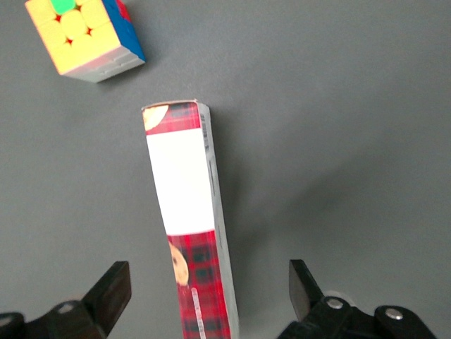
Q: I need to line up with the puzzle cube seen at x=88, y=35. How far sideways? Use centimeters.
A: It comes to 9.6 cm to the left.
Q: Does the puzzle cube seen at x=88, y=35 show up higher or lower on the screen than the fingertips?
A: In the picture, the puzzle cube seen at x=88, y=35 appears higher than the fingertips.
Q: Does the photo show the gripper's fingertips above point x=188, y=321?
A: Yes.
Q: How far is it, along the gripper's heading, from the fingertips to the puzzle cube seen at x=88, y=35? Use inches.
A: 2.9 in from the fingertips.
